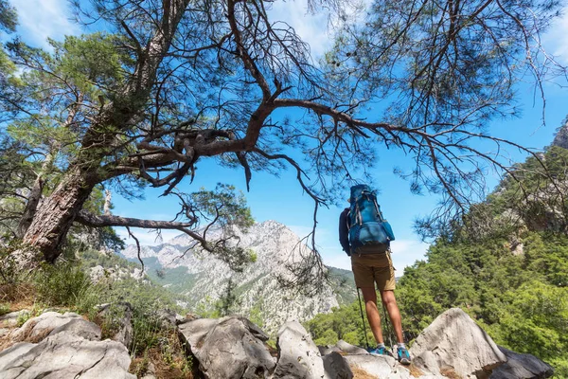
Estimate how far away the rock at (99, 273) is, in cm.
315.0
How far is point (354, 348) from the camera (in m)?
2.87
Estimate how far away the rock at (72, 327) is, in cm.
172.6
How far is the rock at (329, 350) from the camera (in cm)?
282.2
